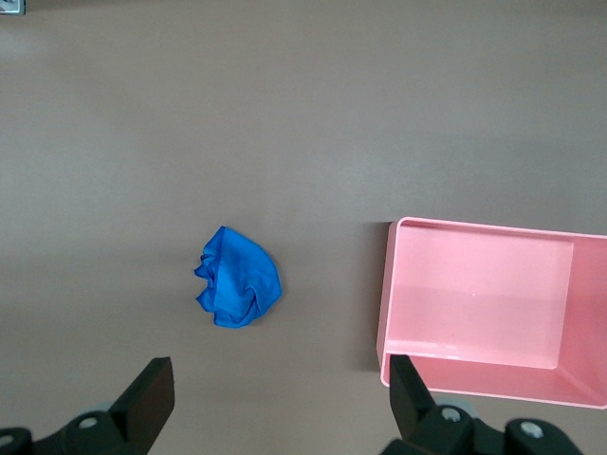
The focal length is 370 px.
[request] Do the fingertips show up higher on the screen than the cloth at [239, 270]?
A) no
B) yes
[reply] A)
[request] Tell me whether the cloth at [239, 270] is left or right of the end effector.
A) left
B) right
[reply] A)
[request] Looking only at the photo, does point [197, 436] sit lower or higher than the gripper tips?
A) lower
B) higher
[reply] A)
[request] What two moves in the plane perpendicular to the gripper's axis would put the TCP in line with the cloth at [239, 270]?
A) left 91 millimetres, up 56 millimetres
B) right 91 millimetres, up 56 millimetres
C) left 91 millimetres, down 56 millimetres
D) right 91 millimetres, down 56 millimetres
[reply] C)
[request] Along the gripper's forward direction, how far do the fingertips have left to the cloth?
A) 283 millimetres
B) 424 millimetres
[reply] B)
